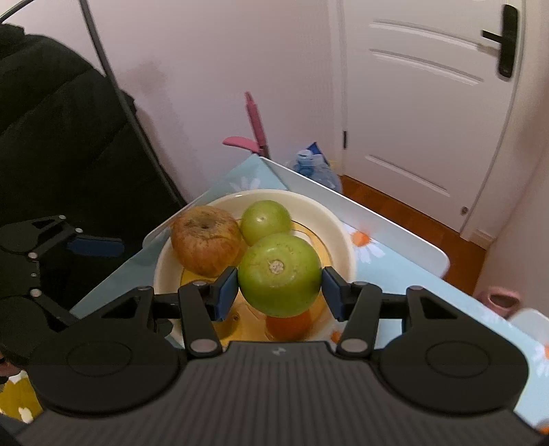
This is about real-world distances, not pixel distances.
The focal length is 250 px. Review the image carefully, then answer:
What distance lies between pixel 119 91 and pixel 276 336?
0.471 meters

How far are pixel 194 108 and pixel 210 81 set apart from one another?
0.097 metres

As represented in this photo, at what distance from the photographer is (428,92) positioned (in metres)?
0.816

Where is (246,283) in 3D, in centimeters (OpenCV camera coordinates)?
(-1.6, 3.8, 12.9)

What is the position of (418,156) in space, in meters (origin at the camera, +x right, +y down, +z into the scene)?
(0.651, -0.247, 1.038)

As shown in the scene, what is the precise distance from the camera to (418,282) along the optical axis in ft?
0.740

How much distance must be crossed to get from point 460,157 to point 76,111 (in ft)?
4.171

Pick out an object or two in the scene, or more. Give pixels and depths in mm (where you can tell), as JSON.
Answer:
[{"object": "cream plate", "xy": [343, 237], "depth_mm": 241}, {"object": "brown wrinkled apple", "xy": [206, 240], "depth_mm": 221}, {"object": "green fruit", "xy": [266, 221], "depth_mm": 245}, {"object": "water bottle", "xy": [316, 170]}]

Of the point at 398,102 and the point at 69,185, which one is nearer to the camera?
the point at 69,185

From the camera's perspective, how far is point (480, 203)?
0.895 metres

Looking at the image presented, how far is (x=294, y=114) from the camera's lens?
1047mm

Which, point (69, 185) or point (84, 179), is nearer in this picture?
point (69, 185)

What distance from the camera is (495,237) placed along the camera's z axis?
90.3 centimetres

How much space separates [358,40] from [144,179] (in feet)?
3.260

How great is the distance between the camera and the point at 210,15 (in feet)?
1.889

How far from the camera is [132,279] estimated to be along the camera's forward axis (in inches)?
10.40

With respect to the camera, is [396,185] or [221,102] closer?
[221,102]

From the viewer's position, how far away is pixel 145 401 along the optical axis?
35 millimetres
